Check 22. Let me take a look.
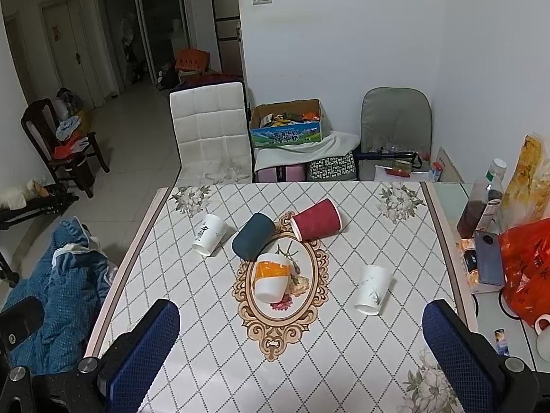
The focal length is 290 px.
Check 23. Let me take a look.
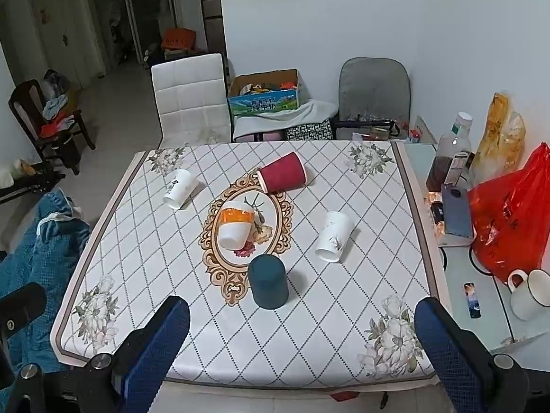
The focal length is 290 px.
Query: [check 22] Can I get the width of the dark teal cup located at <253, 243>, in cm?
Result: A gripper closing on the dark teal cup located at <253, 243> needs an opening of about 7.4 cm.
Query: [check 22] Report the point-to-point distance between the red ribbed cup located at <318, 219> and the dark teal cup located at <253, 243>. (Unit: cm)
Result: In the real scene, the red ribbed cup located at <318, 219> and the dark teal cup located at <253, 243> are separated by 16.4 cm, point to point.
